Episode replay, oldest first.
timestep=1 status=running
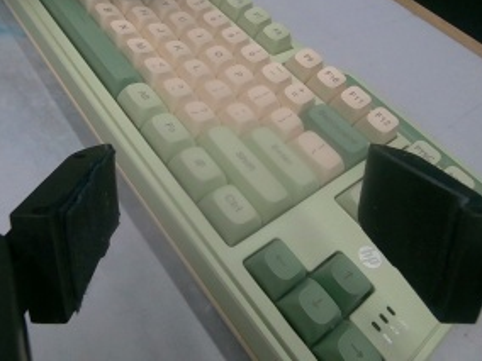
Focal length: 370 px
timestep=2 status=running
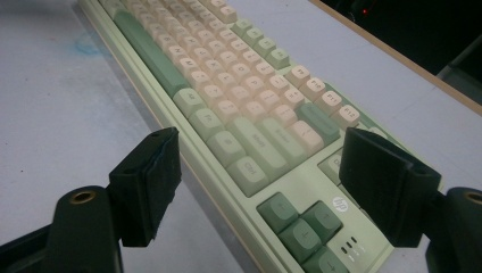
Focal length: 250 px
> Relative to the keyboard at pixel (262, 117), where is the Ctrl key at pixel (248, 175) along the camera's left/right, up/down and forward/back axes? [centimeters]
1.1 centimeters to the left / 3.7 centimeters down / 3.6 centimeters back
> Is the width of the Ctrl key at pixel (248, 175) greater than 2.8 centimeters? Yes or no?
No
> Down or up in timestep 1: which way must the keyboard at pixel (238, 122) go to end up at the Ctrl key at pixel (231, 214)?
Down
